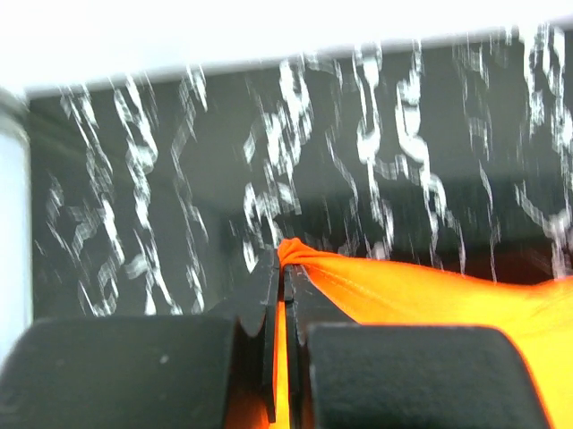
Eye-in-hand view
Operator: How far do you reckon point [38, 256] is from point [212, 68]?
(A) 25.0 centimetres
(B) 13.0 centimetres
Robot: (A) 25.0 centimetres
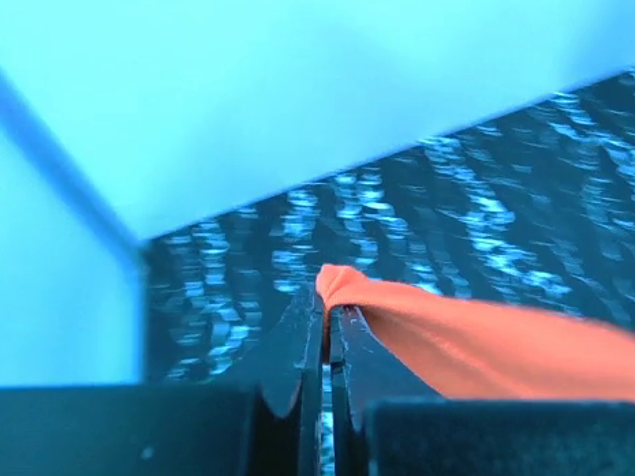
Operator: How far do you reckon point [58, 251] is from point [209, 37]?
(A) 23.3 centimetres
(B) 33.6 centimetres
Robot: (B) 33.6 centimetres
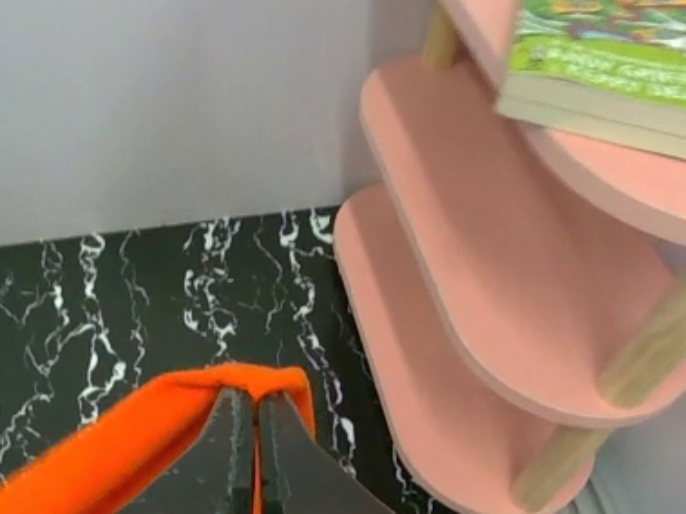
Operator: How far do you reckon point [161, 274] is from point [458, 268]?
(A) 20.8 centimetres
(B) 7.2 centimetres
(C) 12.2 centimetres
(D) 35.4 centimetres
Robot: (D) 35.4 centimetres
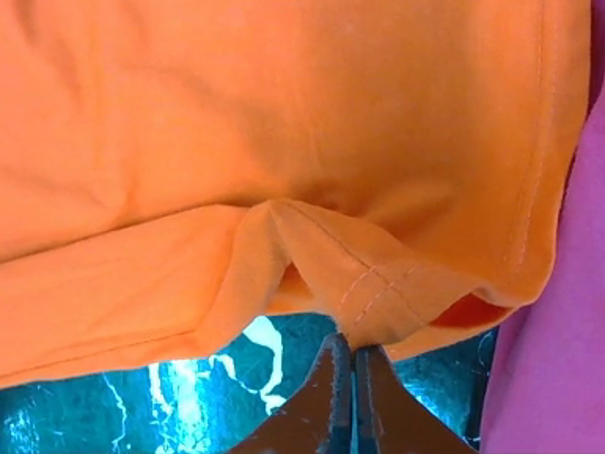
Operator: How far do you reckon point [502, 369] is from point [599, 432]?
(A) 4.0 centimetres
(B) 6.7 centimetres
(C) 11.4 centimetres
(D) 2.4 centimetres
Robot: (A) 4.0 centimetres
